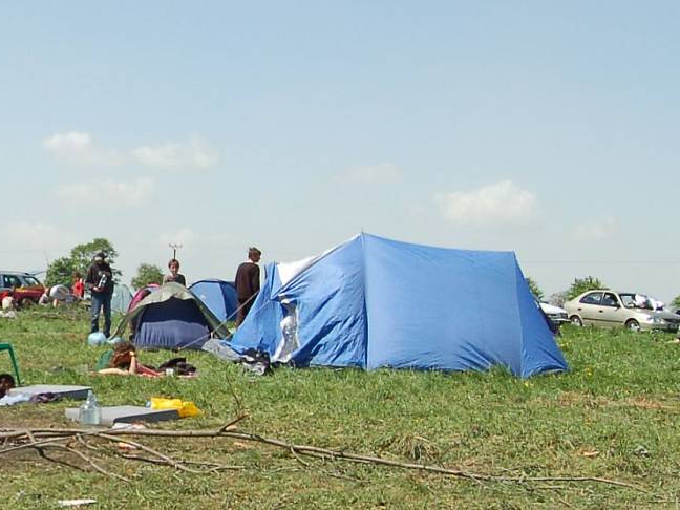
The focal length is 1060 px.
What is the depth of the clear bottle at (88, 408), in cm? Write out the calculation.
Endpoints: (91, 390), (91, 426)
True size ≈ 31.6 cm
Size in pixels = 426 − 390 = 36 px
Depth = focal length × true size / size in pixels = 1060 × 31.6 / 36 = 930.4 cm
